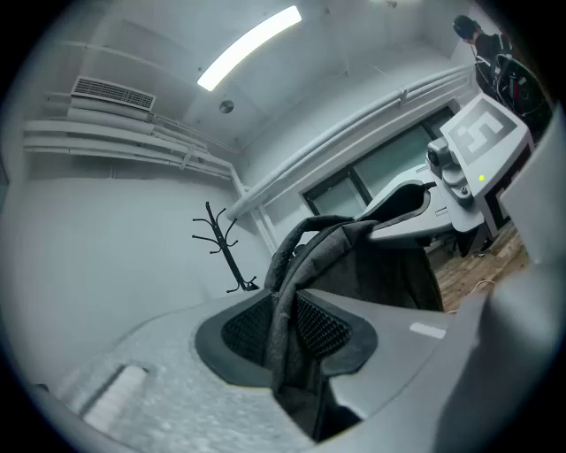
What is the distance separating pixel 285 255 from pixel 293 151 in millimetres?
2257

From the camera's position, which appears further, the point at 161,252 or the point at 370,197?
the point at 370,197

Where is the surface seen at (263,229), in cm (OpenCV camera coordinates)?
(-33.1, 9.1, 232.5)

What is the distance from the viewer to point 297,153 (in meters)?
1.566

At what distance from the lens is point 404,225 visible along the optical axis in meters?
0.105

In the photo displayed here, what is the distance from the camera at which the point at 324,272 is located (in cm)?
11.5

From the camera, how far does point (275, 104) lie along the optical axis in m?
1.892

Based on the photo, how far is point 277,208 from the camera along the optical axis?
2422 mm

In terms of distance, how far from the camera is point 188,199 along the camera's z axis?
5.707 ft

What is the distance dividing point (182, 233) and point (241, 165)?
1.709 metres

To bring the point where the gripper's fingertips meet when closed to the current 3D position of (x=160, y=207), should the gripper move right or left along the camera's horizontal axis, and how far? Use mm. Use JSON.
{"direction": "left", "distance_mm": 1508}

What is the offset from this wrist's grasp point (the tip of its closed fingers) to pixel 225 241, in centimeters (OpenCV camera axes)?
(-45.7, 8.1, 90.9)

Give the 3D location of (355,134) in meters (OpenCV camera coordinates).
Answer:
(1.172, -1.420, 1.720)

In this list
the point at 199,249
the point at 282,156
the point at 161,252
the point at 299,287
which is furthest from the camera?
the point at 282,156

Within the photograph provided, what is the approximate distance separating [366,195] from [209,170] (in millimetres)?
2620

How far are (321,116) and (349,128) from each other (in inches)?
27.42

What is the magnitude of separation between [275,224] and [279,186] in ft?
2.425

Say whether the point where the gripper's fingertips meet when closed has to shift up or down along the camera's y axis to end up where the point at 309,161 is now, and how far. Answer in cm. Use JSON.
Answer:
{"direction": "up", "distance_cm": 93.0}

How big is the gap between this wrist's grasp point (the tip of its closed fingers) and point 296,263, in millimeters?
21

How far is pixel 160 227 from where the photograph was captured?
1.219m

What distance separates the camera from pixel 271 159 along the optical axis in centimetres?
218.3

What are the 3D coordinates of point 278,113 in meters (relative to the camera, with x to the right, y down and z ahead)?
(-0.071, -2.093, 2.092)

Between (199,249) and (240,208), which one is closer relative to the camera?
(199,249)

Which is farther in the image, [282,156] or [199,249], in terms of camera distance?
[282,156]

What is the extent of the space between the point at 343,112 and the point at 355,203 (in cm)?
153.0

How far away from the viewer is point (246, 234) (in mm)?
2468

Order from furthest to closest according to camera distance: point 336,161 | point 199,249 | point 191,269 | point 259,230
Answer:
point 259,230
point 336,161
point 199,249
point 191,269
